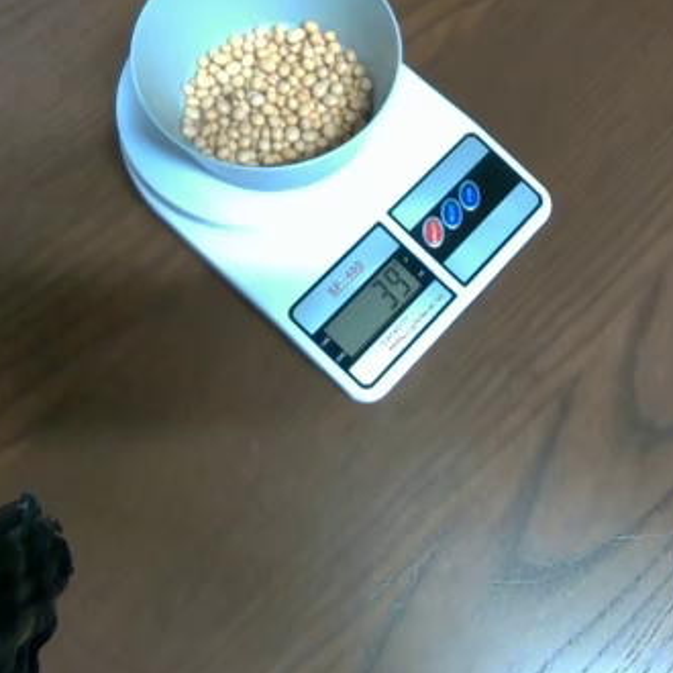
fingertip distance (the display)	24 centimetres.
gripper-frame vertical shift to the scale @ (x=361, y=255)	Down: 5 centimetres.
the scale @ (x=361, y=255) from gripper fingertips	25 centimetres.
